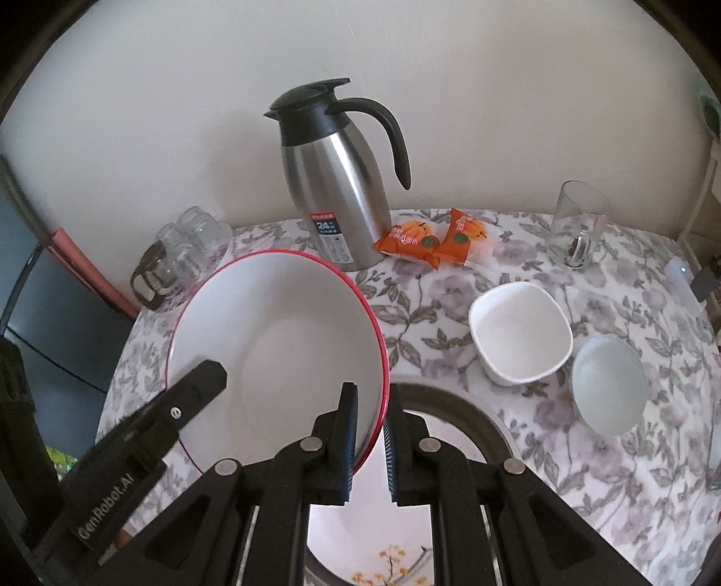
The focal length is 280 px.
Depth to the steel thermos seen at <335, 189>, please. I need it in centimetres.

I'd estimate 31.1 centimetres.

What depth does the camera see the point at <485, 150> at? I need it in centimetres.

36.4 centimetres, roughly.

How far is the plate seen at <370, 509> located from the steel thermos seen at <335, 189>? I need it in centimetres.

Approximately 35.3 centimetres.

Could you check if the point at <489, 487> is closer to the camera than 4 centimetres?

no

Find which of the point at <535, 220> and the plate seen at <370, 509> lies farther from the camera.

Probably the point at <535, 220>.

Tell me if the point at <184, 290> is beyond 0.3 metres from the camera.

yes

